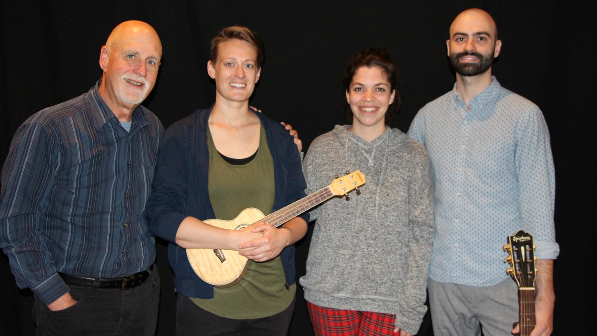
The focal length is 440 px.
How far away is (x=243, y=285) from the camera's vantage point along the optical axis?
2.06 m

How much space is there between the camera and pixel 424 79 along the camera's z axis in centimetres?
302

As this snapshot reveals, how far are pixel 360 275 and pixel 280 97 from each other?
1.45m

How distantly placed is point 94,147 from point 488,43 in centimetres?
206

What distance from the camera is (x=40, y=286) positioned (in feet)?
6.15

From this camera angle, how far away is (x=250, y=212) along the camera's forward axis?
207 centimetres

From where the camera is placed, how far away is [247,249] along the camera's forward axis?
6.38 ft

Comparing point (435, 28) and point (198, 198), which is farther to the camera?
point (435, 28)

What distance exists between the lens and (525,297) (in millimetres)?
2047

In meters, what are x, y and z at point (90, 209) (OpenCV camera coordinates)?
(-0.95, 0.19, 2.02)

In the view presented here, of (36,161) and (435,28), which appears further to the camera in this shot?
(435,28)

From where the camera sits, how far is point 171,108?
9.98 feet

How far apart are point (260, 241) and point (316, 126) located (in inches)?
52.0

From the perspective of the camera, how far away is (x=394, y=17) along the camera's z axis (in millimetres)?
2963

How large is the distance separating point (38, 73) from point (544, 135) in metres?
3.10

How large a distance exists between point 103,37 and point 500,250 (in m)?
2.77

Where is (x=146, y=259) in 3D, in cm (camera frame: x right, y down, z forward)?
(-75, 45, 218)

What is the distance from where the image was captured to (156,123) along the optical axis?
2.38 m

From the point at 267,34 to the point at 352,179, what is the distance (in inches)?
54.8

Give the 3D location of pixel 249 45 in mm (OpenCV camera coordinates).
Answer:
(-236, -591, 2131)

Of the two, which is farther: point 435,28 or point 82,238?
point 435,28
